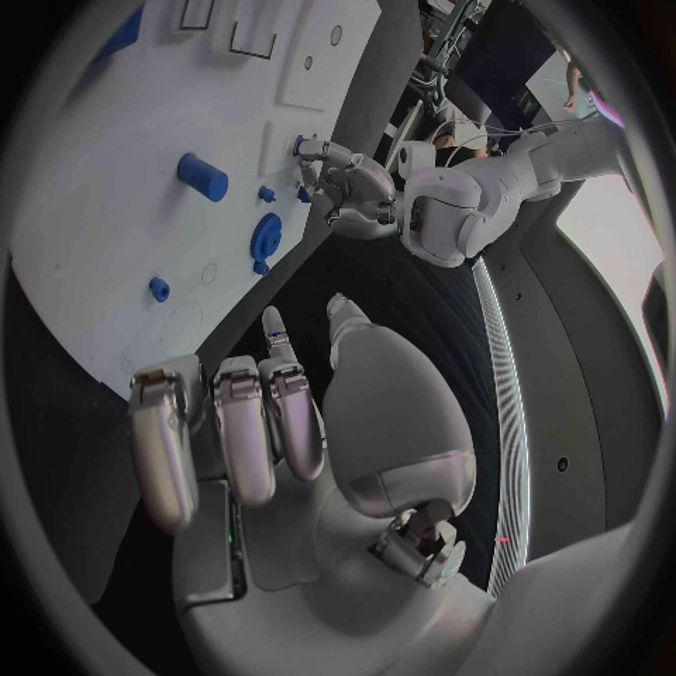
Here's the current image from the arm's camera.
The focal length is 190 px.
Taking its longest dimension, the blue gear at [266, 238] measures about 7.5 centimetres.
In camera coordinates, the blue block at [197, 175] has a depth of 8.4 centimetres.
